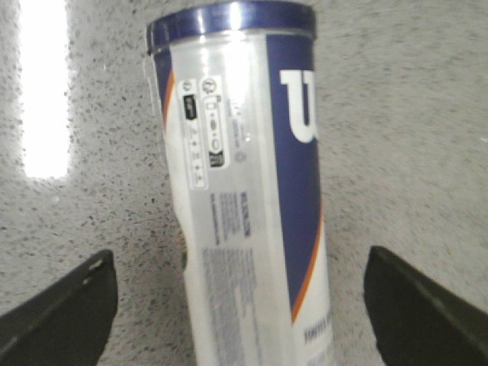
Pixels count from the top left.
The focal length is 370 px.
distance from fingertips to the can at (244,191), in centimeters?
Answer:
3.1 centimeters, roughly.
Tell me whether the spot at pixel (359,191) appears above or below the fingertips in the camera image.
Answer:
In the camera image, the spot at pixel (359,191) is above the fingertips.
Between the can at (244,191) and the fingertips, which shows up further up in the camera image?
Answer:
In the camera image, the can at (244,191) appears further up.
